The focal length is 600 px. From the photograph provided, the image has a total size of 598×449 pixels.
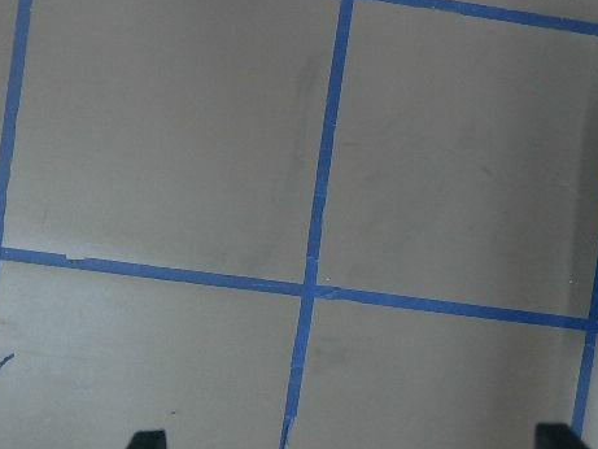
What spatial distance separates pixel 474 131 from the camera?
0.481 meters

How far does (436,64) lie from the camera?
1.563ft

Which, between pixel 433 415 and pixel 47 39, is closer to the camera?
pixel 47 39

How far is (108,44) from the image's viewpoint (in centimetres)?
46.2

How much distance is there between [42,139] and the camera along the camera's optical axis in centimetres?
46.3

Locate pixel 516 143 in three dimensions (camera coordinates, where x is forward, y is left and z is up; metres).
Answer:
(0.484, -0.175, 0.065)

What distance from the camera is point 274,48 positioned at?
469mm

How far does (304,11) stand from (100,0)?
156 millimetres

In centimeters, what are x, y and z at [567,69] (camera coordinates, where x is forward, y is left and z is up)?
(48.3, -21.6, 12.5)

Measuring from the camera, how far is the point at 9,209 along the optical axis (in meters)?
0.465

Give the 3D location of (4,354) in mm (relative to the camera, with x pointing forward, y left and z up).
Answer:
(471, 229, -102)

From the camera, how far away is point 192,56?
0.466 m

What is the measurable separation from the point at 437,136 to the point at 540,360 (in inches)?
7.95

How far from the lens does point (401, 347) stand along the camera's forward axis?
1.601 feet

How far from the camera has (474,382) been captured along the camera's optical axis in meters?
0.493

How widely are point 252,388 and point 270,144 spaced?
0.195 m

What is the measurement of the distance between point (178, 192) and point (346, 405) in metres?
0.217

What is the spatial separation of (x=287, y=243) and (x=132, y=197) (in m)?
0.125

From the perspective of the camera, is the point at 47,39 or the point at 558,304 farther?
the point at 558,304
